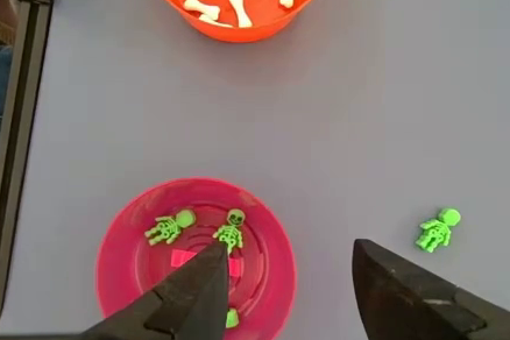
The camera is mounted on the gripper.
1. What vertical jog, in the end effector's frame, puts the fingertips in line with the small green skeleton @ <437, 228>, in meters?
The up/down move of the end effector in its own frame that lines it up with the small green skeleton @ <437, 228> is 0.055 meters down.
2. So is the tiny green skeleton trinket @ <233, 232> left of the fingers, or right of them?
The answer is left.
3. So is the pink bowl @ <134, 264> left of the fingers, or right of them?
The answer is left.
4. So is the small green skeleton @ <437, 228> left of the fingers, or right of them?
The answer is right.
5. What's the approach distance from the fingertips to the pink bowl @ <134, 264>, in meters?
It's 0.129 meters.
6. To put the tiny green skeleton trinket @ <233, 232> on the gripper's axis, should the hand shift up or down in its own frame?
To aim directly at the tiny green skeleton trinket @ <233, 232>, the end effector must shift, in its own frame, down.
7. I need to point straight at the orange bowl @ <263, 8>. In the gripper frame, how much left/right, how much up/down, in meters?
The in-plane displacement from the gripper axis to the orange bowl @ <263, 8> amounts to 0.003 meters left and 0.088 meters up.
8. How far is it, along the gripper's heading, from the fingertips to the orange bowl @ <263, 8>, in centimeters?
19.8 centimeters ahead.
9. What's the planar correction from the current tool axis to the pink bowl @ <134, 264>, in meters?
To center the pink bowl @ <134, 264> on the tool axis, the gripper moves 0.091 meters left and 0.076 meters down.
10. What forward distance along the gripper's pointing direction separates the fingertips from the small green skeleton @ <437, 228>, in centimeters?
The small green skeleton @ <437, 228> is 14.2 centimeters ahead.
